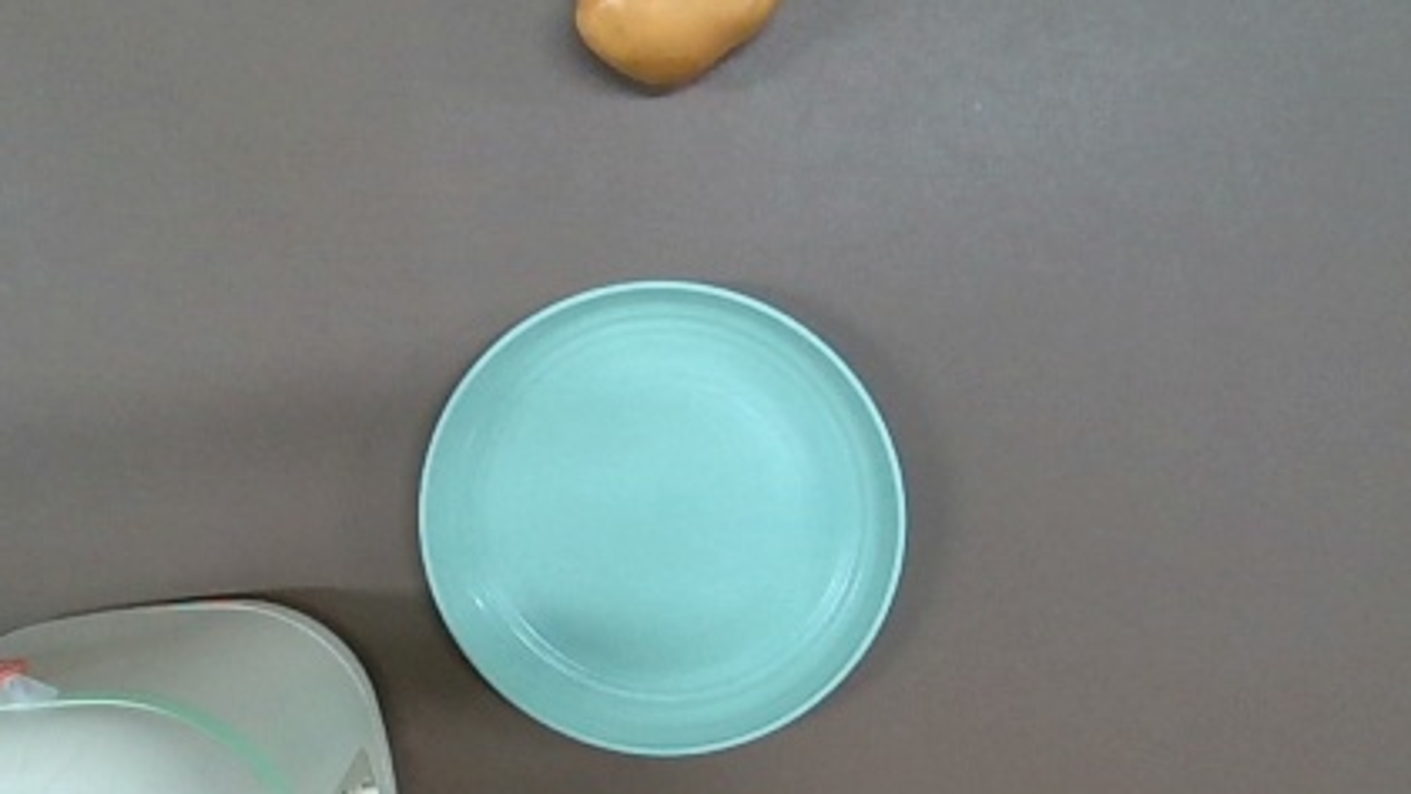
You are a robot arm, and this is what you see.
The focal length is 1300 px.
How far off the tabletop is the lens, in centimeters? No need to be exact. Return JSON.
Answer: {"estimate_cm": 54}
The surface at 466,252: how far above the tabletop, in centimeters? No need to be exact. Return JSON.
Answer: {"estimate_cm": 0}
